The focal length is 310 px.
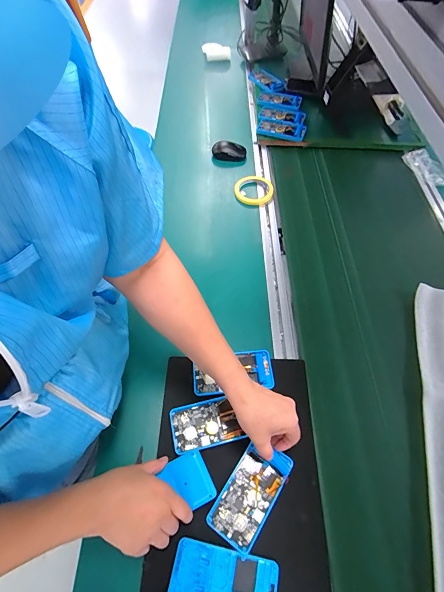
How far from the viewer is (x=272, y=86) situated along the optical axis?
104.8cm

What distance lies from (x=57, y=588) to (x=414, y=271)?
1.393 meters

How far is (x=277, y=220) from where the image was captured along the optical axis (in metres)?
0.782

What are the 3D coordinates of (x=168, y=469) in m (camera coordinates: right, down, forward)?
(-0.077, 0.250, 0.450)

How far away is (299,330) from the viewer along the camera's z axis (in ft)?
2.030

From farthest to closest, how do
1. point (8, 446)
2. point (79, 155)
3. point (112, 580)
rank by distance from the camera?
point (112, 580) > point (8, 446) > point (79, 155)

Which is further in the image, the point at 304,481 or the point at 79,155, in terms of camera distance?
the point at 304,481

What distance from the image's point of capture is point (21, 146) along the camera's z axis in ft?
0.644

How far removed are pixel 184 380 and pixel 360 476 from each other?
321mm

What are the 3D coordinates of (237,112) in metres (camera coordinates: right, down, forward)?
(0.054, -0.630, 1.071)

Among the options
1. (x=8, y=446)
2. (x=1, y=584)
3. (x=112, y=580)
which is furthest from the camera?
(x=1, y=584)

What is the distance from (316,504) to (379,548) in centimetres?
10.6

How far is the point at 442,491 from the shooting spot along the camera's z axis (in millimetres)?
471

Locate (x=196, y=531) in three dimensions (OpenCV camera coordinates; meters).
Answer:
(-0.035, 0.327, 0.435)

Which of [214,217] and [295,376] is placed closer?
[295,376]

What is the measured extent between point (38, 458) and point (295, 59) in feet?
5.070

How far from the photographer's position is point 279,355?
596 millimetres

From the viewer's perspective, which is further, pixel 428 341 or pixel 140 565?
pixel 428 341

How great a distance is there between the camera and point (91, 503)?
35.0cm

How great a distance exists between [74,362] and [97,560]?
30.6 centimetres

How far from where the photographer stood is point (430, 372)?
56.8cm

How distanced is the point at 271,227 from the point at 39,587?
1.311 meters

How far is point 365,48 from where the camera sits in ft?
2.719
